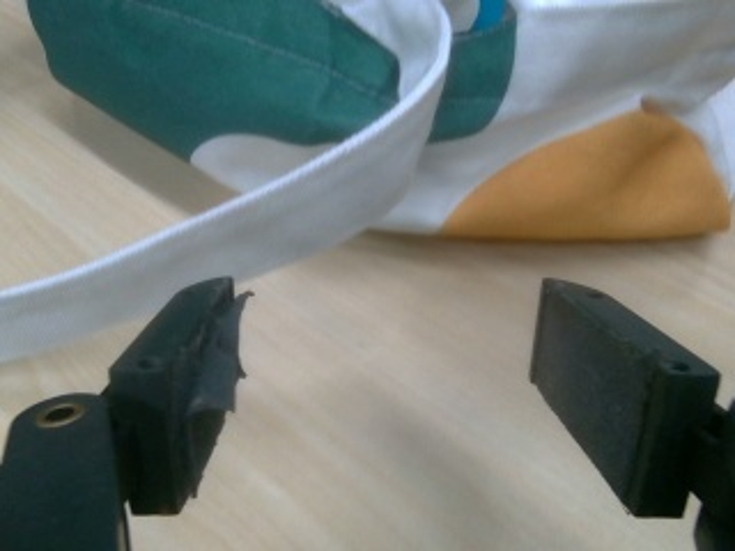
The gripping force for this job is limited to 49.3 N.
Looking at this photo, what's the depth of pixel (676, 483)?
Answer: 7.3 cm
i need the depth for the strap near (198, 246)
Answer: 12.3 cm
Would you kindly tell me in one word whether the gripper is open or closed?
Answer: Open
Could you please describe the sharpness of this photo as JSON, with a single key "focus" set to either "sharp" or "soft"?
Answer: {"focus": "soft"}
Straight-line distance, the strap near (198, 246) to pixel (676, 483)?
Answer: 10.6 cm
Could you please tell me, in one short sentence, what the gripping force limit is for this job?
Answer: The gripping force limit is 49.3 N.
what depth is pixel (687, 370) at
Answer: 6.9 cm
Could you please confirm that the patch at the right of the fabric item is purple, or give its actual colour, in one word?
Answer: Orange
